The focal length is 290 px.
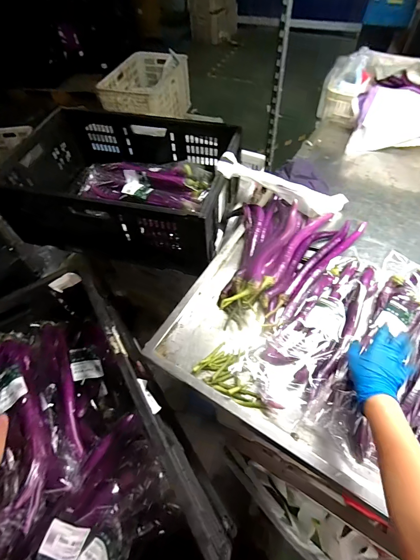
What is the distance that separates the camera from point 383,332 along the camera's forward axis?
0.507 metres

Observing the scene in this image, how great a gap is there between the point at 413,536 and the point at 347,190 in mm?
846

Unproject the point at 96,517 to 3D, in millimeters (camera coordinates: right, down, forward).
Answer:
(-172, 359, 443)

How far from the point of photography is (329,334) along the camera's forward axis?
59.5cm

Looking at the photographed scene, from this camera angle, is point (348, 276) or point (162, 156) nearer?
point (348, 276)

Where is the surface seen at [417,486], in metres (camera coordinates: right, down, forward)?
(0.238, 0.237, 0.336)

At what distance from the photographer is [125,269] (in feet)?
3.631

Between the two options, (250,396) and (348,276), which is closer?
(250,396)

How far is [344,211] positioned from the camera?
84.6 centimetres

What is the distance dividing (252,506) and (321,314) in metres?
0.882

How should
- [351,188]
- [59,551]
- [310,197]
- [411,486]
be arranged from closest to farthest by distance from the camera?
[411,486] < [59,551] < [310,197] < [351,188]

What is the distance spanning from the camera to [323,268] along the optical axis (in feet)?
2.227

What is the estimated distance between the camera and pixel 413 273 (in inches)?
25.55

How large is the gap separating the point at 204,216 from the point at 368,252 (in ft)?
1.439

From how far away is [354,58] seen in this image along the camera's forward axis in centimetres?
113.5

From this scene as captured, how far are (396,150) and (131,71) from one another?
172.2 cm

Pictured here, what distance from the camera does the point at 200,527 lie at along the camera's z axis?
37.3 centimetres

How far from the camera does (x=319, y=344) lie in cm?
58.9

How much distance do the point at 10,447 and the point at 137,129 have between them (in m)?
1.212

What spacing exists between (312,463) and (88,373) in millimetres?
449

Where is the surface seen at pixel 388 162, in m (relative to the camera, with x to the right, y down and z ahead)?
(0.579, -0.380, 0.950)

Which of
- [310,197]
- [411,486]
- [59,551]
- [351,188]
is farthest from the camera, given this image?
[351,188]

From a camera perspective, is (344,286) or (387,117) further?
(387,117)
